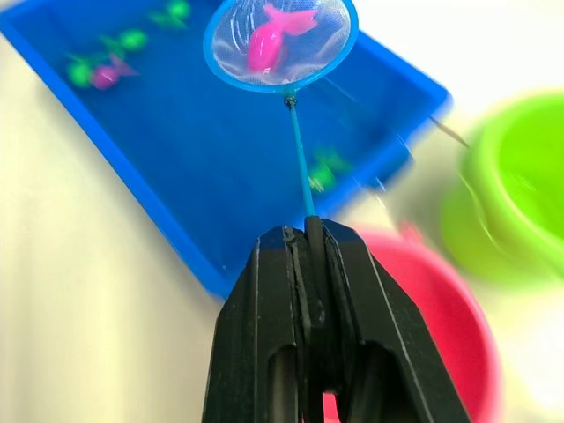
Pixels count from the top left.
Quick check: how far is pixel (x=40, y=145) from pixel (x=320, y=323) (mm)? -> distance from pixel (x=40, y=145) to pixel (x=320, y=323) is roughly 344mm
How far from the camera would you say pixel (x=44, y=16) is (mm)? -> Seen from the camera, pixel (x=44, y=16) lies at a depth of 285mm.
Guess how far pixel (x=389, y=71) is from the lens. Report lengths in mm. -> Pixel (x=389, y=71) sits 254mm from the camera.
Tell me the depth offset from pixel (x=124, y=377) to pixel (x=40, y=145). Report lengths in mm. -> Depth-wise, pixel (x=40, y=145) exceeds pixel (x=124, y=377) by 76mm.
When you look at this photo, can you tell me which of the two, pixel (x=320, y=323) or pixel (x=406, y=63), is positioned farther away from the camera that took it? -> Between pixel (x=320, y=323) and pixel (x=406, y=63), the greater distance from the camera belongs to pixel (x=406, y=63).
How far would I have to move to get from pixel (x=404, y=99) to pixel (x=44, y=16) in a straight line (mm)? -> Pixel (x=404, y=99) and pixel (x=44, y=16) are 302mm apart.
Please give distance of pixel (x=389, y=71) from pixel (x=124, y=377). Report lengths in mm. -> The distance of pixel (x=389, y=71) from pixel (x=124, y=377) is about 287mm.
